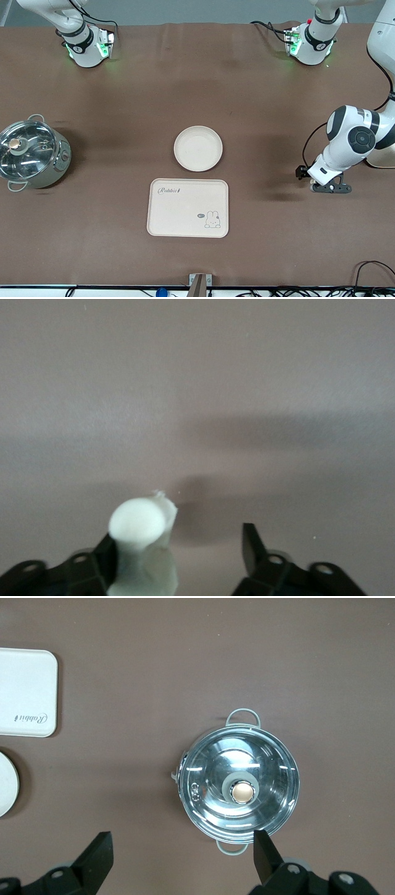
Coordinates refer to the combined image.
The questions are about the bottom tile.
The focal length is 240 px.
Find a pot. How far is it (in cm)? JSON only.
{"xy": [240, 786], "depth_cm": 43.3}
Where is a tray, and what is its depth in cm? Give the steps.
Position in the image: (28, 692)
Opposite edges: (29, 649), (29, 735)
Size in pixels = 735 - 649 = 86 px
Physical size ≈ 22.1 cm
Depth = focal length × physical size / size in pixels = 240 × 22.1 / 86 = 61.7 cm
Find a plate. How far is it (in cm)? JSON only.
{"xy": [6, 784], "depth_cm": 62.1}
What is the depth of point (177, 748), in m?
0.61
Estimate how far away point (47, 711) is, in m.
0.61
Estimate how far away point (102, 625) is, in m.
0.60
